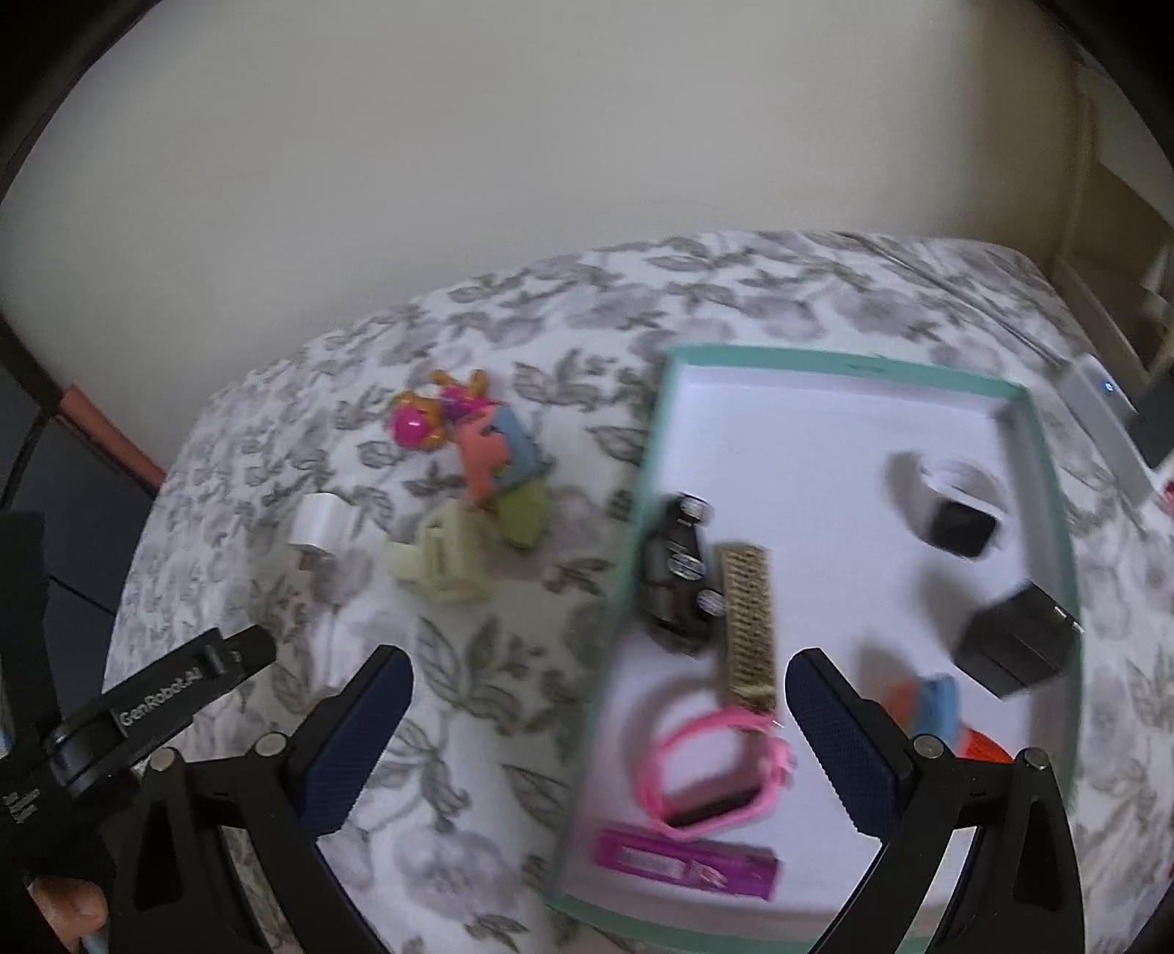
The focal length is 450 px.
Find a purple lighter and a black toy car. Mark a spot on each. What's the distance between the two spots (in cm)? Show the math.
Purple lighter: pixel (711, 866), depth ≈ 14.0 cm
Black toy car: pixel (682, 607), depth ≈ 17.4 cm
Offset in the image plane ≈ 10.8 cm
Depth offset = 17.4 - 14.0 = 3.4 cm
Straight-line distance = sqrt(offset in the image plane^2 + depth offset^2) = sqrt(10.8^2 + 3.4^2) = 11.3 cm
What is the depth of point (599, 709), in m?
0.182
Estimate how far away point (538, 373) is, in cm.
31.8
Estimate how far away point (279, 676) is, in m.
0.261
